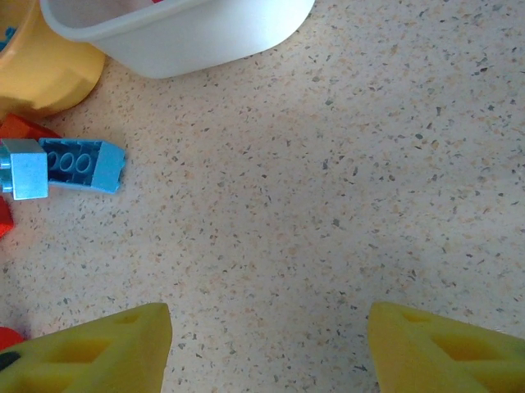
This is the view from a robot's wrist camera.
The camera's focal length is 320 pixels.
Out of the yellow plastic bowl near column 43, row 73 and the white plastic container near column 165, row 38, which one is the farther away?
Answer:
the yellow plastic bowl
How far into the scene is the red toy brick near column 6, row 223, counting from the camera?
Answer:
24.3 cm
